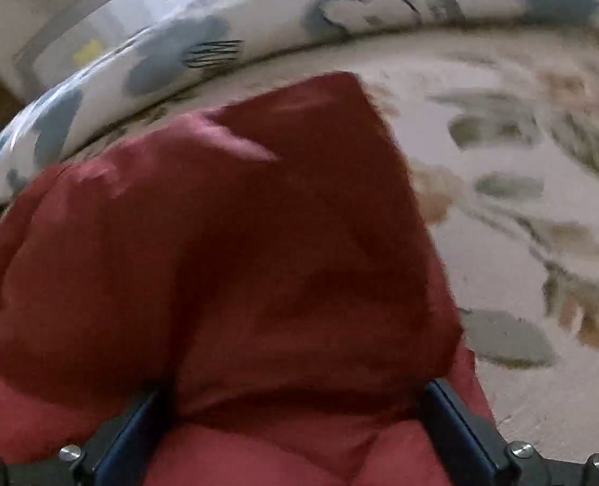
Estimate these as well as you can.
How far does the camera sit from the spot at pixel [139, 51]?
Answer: I'd say 49.5 cm.
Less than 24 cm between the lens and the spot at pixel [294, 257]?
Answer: Yes.
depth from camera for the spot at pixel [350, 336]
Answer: Estimated at 10.3 cm.
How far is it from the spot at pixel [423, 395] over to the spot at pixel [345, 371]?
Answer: Close to 3.1 cm.
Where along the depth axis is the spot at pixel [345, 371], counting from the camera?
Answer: Approximately 10.2 cm.
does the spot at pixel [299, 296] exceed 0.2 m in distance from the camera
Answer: No.
